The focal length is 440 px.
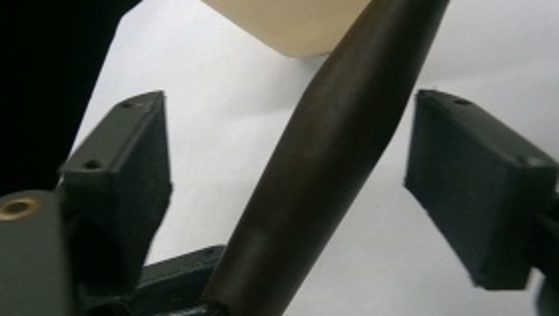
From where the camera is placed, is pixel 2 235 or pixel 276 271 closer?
pixel 2 235

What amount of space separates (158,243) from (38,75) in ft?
3.284

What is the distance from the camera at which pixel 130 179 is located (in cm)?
7.7

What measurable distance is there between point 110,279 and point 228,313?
0.028 meters

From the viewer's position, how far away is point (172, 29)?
0.425 m

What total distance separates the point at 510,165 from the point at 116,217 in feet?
0.213

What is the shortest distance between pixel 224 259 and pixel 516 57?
0.135 meters

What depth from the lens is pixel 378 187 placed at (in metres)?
0.189

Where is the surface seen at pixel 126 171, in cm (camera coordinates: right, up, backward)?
(-2.7, -0.2, -7.6)

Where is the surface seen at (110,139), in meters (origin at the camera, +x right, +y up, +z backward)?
(-0.032, 0.004, -0.080)

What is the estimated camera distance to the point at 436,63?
7.44 inches

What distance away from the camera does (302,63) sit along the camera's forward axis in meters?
0.255

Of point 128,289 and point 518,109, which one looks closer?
point 128,289

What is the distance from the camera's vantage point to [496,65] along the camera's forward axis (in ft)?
0.556

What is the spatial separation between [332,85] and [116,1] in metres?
1.355

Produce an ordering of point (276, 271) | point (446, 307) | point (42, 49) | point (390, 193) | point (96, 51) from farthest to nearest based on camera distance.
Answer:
1. point (96, 51)
2. point (42, 49)
3. point (390, 193)
4. point (446, 307)
5. point (276, 271)

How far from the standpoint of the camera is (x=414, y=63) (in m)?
0.080

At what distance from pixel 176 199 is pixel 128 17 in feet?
1.149

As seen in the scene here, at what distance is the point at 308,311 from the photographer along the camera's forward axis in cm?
19.2

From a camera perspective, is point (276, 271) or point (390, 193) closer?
point (276, 271)

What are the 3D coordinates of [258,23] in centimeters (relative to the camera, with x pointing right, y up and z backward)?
(-1.1, 6.7, -21.2)

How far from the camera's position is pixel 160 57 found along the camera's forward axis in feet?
1.379

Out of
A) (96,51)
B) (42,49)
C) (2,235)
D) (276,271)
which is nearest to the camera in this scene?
(2,235)
